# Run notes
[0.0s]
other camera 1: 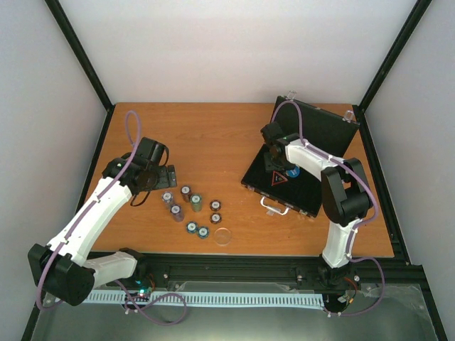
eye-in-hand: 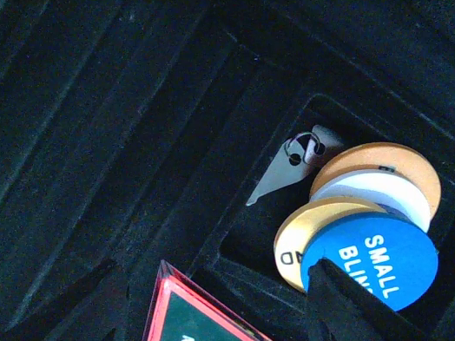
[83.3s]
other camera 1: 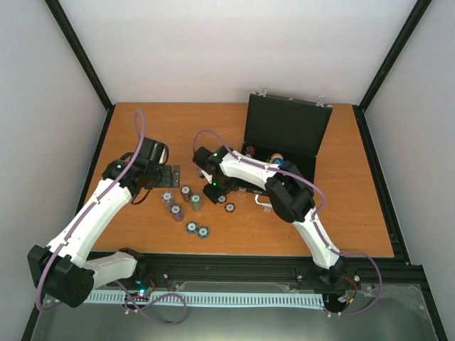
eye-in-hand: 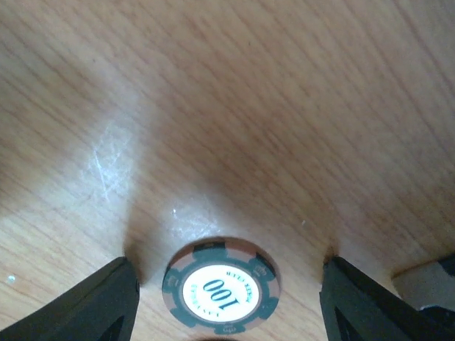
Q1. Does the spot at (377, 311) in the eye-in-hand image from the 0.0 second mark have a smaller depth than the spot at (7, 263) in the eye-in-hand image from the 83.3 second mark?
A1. Yes

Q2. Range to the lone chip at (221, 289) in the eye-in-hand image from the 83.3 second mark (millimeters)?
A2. 96 millimeters

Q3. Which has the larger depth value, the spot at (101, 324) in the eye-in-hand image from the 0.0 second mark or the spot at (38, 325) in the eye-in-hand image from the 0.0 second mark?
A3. The spot at (101, 324) in the eye-in-hand image from the 0.0 second mark

